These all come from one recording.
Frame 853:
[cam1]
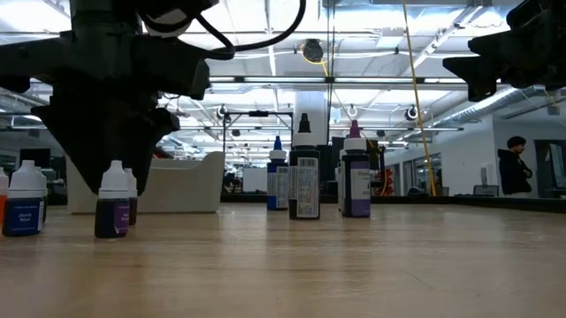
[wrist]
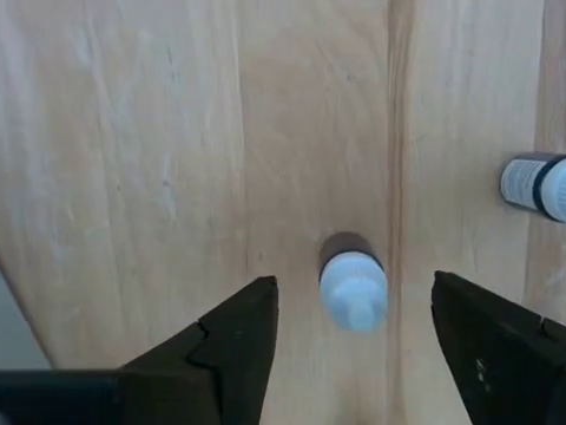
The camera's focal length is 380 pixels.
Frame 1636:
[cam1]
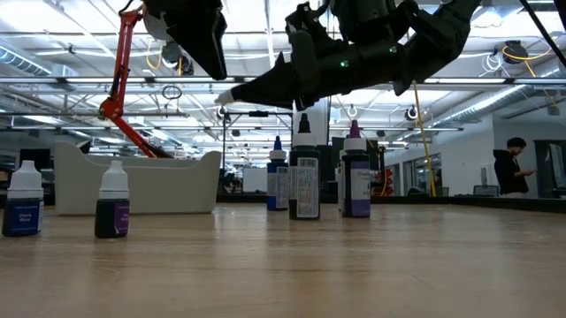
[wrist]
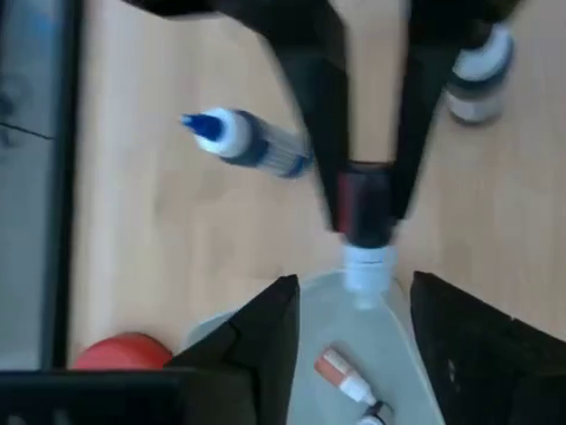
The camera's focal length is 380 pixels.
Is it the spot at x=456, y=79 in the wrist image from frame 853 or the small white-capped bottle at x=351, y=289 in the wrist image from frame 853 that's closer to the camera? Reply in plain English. The small white-capped bottle at x=351, y=289 in the wrist image from frame 853 is closer to the camera.
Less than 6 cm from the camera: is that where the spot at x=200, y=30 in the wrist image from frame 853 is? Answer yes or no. No
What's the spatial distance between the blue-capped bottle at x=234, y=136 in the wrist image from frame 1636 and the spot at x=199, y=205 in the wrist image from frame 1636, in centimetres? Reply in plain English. About 13.5 cm.
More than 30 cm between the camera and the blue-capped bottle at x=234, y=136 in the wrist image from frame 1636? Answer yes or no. No
